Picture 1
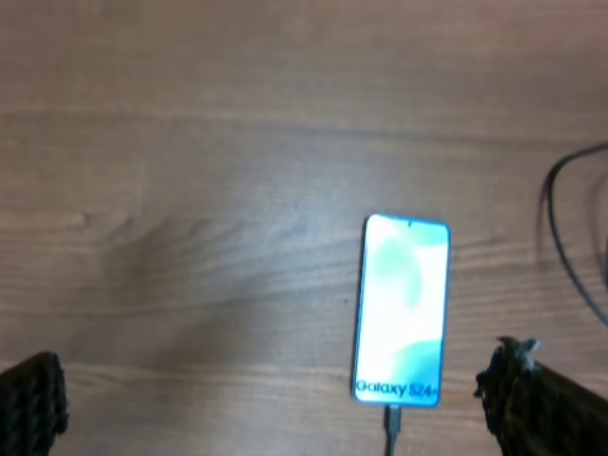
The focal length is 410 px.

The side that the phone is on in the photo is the right.
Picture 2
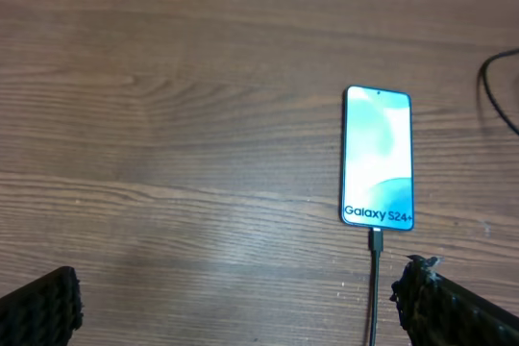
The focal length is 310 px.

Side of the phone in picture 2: right.
